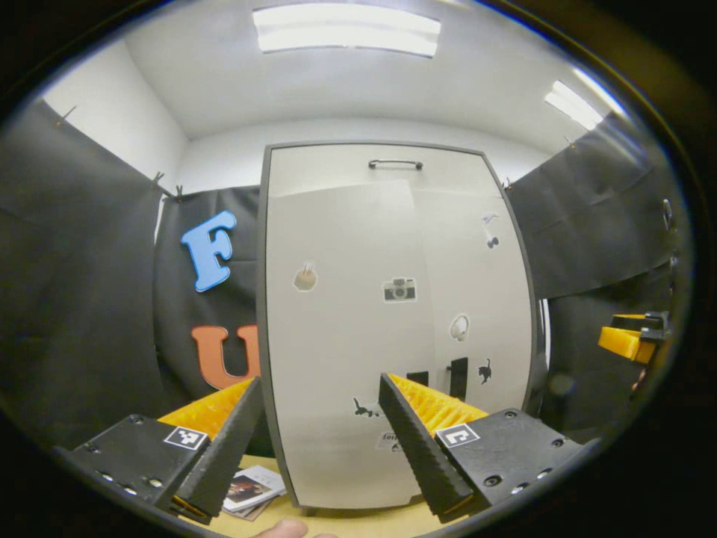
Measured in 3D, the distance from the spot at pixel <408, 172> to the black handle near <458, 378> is 17.7 inches.
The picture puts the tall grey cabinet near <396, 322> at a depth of 14.4 inches.
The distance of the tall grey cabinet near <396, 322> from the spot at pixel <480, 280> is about 7.3 inches.
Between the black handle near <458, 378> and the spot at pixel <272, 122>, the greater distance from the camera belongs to the spot at pixel <272, 122>.
